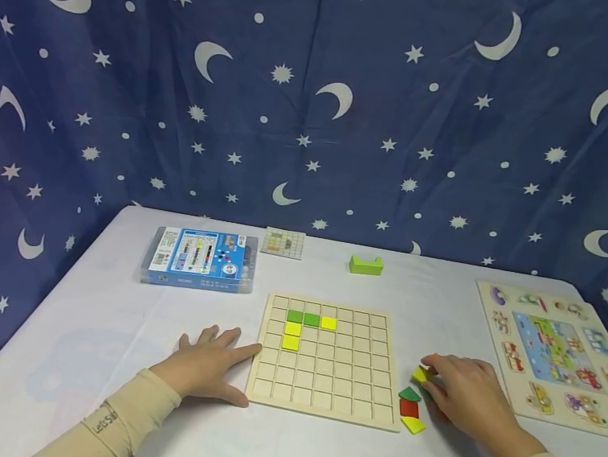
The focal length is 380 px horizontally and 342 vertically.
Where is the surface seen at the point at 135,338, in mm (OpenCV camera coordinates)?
(-263, 190, 571)

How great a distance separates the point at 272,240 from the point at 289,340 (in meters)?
0.268

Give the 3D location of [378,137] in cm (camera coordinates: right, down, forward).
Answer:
(12.7, -17.7, 69.1)

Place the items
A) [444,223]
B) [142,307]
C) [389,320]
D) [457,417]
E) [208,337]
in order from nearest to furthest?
[457,417] < [208,337] < [142,307] < [389,320] < [444,223]

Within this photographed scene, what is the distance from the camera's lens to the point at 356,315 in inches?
27.64

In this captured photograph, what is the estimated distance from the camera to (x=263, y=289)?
27.98 inches

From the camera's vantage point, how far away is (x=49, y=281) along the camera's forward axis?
0.620 m

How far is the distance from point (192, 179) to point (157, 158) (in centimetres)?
8.3

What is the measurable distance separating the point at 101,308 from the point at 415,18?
2.236 feet

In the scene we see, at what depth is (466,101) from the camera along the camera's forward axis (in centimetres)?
65.2

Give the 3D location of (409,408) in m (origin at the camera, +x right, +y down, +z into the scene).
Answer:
(0.152, 0.293, 0.579)

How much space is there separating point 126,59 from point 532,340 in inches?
34.80

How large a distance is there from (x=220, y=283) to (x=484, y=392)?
42.7 cm

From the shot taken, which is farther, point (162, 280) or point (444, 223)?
point (444, 223)

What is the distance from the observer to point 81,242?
0.706m

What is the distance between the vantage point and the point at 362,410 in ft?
1.835

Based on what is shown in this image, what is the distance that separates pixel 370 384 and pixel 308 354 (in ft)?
0.335

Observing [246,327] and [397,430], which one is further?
[246,327]

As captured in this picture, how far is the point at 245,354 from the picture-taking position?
56.9cm

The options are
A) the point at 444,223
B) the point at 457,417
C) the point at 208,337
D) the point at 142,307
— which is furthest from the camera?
the point at 444,223

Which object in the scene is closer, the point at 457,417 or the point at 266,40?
the point at 457,417

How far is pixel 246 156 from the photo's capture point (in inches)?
28.39

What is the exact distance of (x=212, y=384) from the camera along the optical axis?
48.3 centimetres
